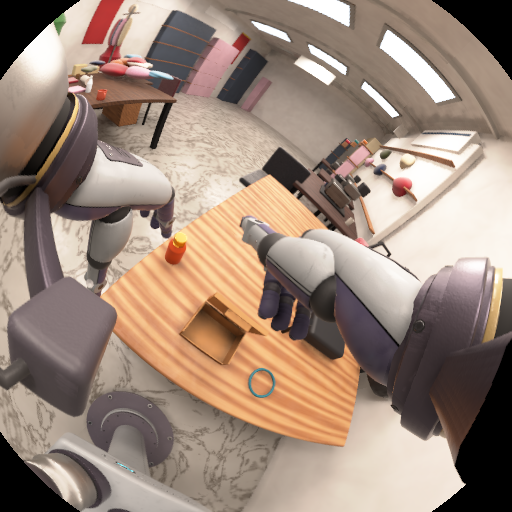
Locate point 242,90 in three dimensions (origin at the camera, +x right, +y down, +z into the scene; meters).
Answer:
(-0.587, -7.193, 5.876)

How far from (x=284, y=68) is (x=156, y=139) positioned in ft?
25.060

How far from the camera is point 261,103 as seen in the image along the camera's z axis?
6405 mm

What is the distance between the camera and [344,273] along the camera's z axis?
0.071 m

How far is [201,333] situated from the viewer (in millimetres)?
520

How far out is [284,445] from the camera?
2.958ft

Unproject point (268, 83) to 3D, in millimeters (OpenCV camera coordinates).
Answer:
(526, -7254, 5489)

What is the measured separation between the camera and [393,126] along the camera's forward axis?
150.92 inches

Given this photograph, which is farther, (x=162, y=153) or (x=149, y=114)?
(x=149, y=114)

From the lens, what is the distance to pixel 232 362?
52.6cm

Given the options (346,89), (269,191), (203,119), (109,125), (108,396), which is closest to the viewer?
(108,396)

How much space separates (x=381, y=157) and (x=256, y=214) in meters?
4.328

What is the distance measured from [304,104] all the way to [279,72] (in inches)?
76.48

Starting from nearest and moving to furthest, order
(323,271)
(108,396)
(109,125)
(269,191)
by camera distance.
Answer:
(323,271), (108,396), (269,191), (109,125)

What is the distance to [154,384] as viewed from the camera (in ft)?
2.761

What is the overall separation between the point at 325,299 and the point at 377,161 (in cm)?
535.5

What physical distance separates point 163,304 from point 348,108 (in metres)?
8.685

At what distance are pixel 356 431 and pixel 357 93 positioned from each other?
301.81 inches

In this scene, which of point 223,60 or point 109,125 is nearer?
point 109,125

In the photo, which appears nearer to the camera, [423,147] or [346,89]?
[423,147]

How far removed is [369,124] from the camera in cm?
525.1

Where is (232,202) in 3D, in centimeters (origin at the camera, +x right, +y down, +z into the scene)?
(-12.5, -28.5, 96.5)

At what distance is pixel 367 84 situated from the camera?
2653mm
